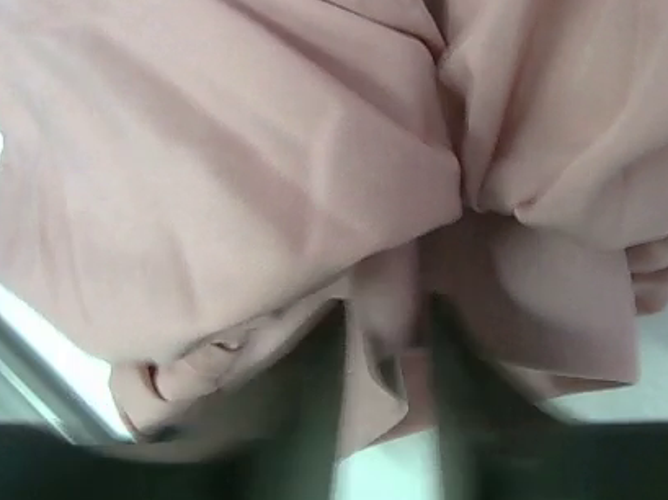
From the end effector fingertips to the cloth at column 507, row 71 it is 59 mm.
